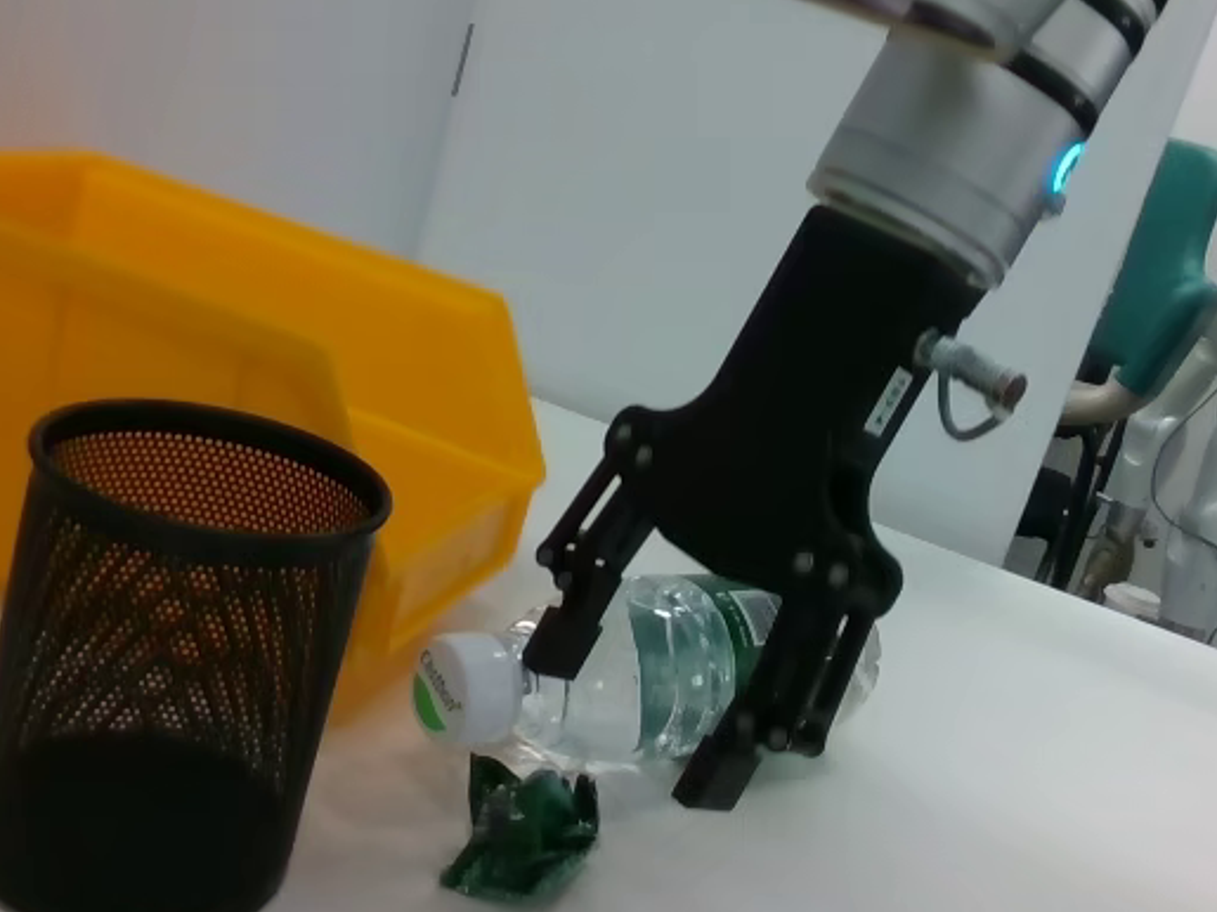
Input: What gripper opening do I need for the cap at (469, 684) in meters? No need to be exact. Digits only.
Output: 0.03
